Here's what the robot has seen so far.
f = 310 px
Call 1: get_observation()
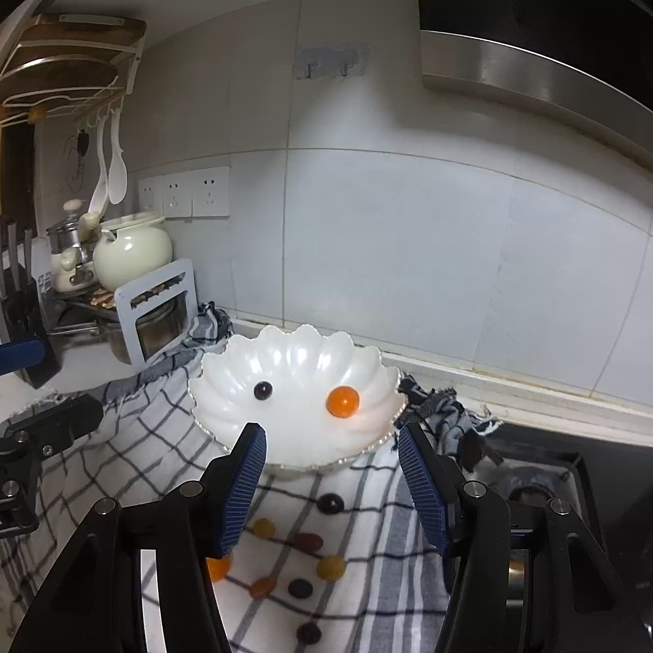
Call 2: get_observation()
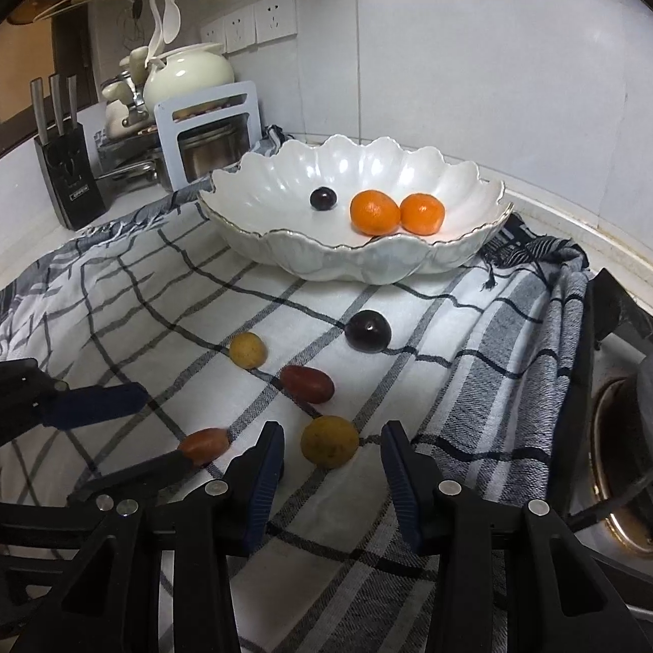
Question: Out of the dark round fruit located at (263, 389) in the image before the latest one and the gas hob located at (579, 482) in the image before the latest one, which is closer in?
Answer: the gas hob

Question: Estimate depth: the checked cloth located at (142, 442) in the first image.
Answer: 14.0 inches

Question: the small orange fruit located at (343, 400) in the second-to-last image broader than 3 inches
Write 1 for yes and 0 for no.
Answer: 0

